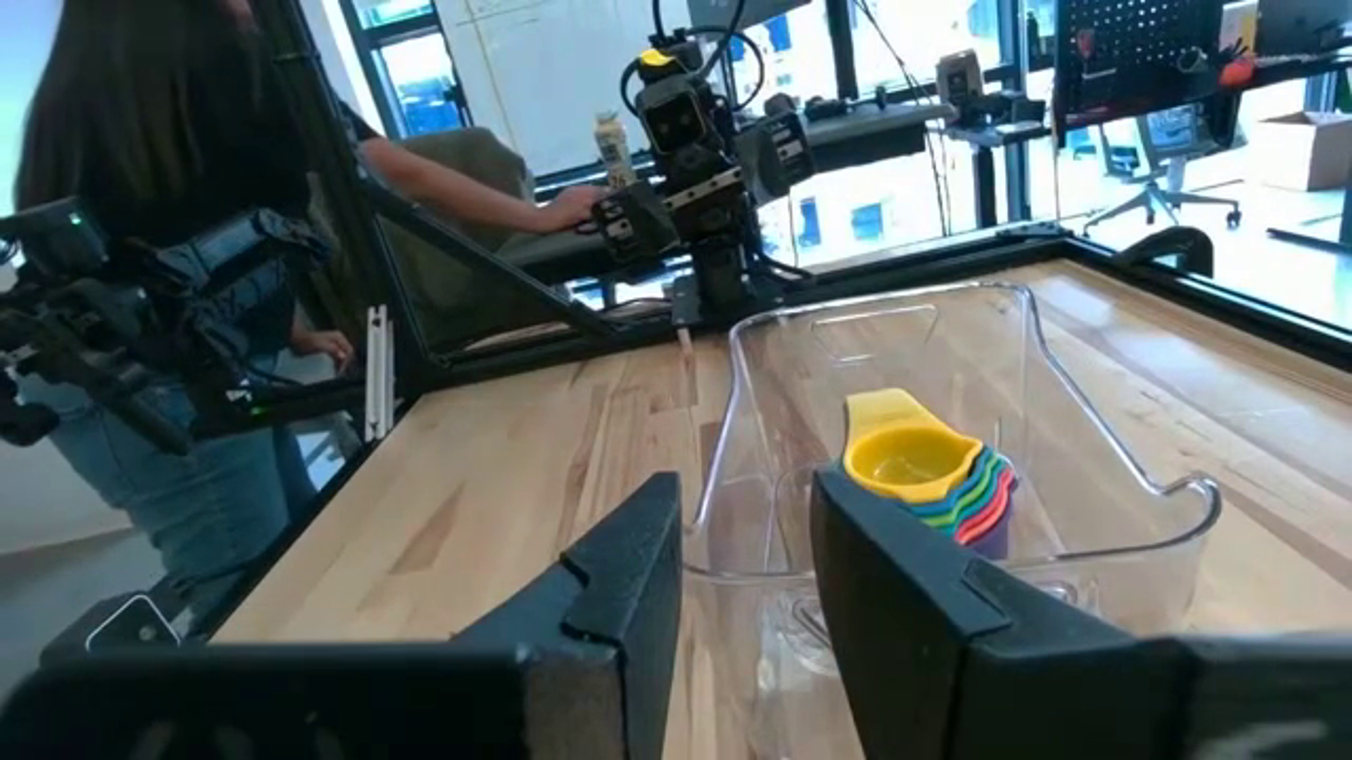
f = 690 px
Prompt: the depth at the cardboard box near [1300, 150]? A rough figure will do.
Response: The camera is 334 centimeters from the cardboard box near [1300, 150].

